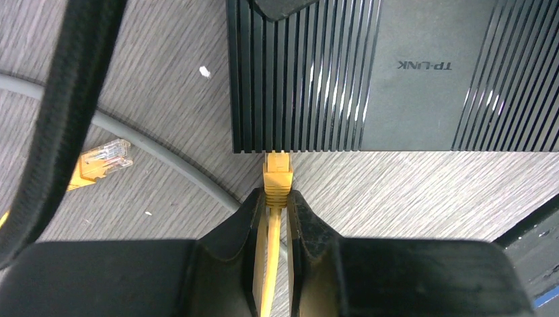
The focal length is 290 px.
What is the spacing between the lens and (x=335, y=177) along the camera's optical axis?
15.0 centimetres

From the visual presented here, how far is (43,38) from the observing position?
0.115 meters

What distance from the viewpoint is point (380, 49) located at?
10.7 cm

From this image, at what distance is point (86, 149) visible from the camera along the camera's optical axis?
5.33 inches

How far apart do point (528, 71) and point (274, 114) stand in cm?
10.3

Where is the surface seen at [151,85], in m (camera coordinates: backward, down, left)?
(-0.125, -0.032, 0.055)

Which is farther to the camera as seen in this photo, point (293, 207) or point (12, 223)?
point (293, 207)

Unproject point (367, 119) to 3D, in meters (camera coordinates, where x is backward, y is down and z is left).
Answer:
(-0.120, -0.016, -0.036)

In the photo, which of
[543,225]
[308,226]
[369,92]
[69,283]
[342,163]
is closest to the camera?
[69,283]

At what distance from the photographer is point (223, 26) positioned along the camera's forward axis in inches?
4.62

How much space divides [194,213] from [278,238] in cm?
4.6

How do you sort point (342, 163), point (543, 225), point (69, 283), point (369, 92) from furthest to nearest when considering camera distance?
point (543, 225) → point (342, 163) → point (369, 92) → point (69, 283)

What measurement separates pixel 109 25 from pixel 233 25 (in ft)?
0.221

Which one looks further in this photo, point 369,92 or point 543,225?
point 543,225

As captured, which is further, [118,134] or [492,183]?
[492,183]

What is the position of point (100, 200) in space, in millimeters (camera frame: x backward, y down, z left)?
(-148, 22, 92)

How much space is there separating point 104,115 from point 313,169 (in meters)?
0.100

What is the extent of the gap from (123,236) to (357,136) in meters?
0.134

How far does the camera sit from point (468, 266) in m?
0.033

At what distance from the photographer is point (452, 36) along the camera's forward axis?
0.107m

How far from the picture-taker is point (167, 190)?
147 mm

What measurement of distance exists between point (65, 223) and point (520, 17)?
224 millimetres

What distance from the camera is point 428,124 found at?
0.123m
